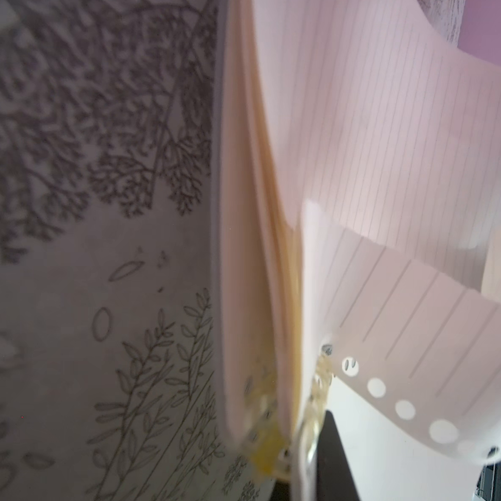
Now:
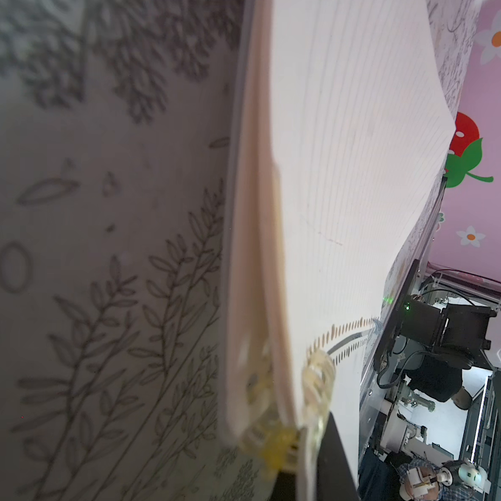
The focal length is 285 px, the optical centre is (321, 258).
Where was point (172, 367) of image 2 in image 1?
[194, 392]
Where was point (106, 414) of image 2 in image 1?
[146, 432]
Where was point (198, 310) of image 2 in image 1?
[215, 345]
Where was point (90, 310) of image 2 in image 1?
[143, 350]
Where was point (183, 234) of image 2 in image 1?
[207, 287]
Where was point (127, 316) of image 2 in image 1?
[166, 353]
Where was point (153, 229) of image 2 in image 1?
[187, 286]
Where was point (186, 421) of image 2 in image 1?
[202, 439]
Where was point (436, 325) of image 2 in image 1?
moved
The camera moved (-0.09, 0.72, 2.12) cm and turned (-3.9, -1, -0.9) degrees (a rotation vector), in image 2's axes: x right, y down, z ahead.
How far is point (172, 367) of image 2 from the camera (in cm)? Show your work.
Same point in image 1: (194, 392)
Lens distortion: small, but non-square pixels can throw off triangulation
Estimated depth ≈ 7.8 cm
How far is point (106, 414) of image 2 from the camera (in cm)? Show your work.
Same point in image 1: (146, 432)
Lens distortion: small, but non-square pixels can throw off triangulation
Estimated depth ≈ 6.4 cm
